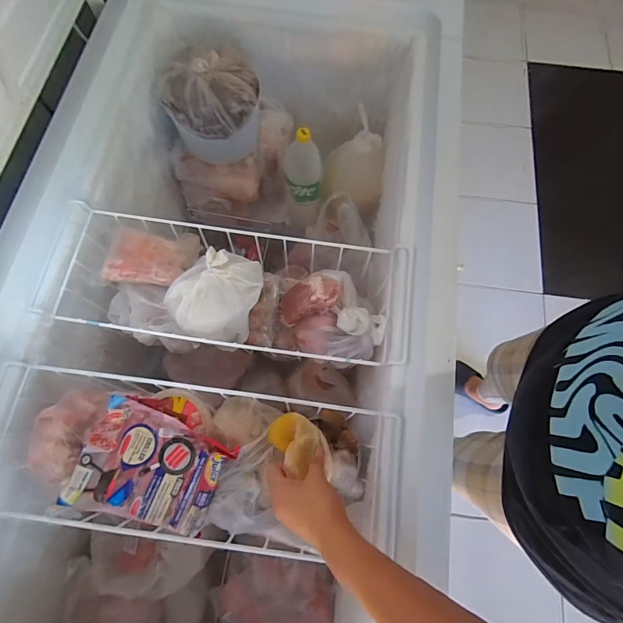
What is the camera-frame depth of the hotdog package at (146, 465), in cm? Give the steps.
Opposite edges: (84, 442), (210, 503)
Real span across the view ≈ 19.9 cm
Apparent span = sqrt((210 - 84)^2 + (503 - 442)^2) = 140 px
Focal length ≈ 370 px
Distance = focal length * real span / apparent span = 370 * 19.9 / 140 = 52.6 cm
